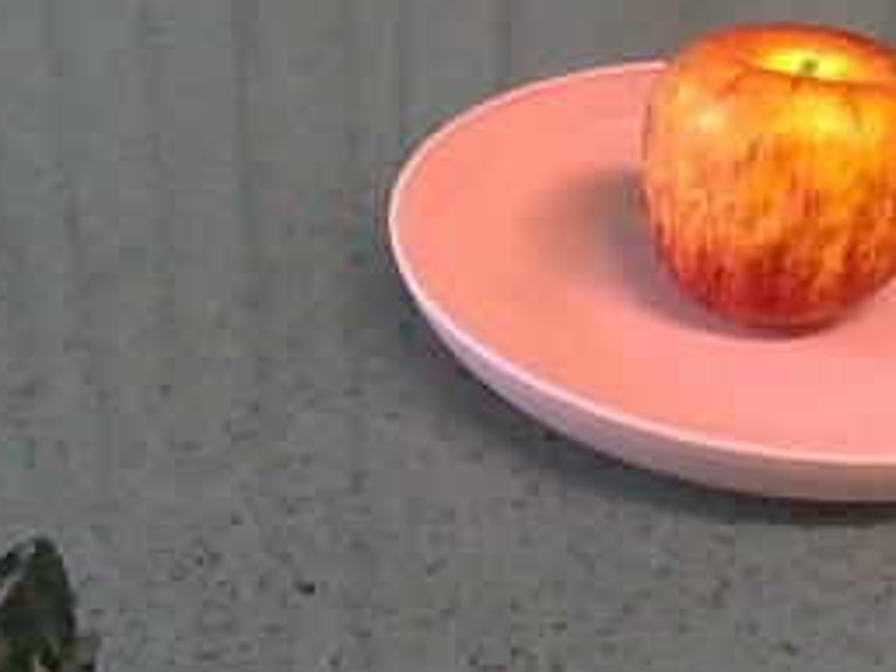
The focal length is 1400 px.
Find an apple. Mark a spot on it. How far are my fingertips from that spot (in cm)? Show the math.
Where the fingertips would meet: at (632, 559), depth ≈ 10.2 cm
Apple: at (796, 138), depth ≈ 30.0 cm
Forward = object depth - fingertip depth = 30.0 - 10.2 = 19.8 cm
Right of the fingertips ≈ 5.2 cm
Down from the fingertips ≈ -4.9 cm
Distance = √(forward² + right² + down²) = √(19.8² + 5.2² + (-4.9)²) = 21.0 cm
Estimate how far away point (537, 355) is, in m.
0.32
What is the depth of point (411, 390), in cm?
32.1
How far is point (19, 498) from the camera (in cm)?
28.5
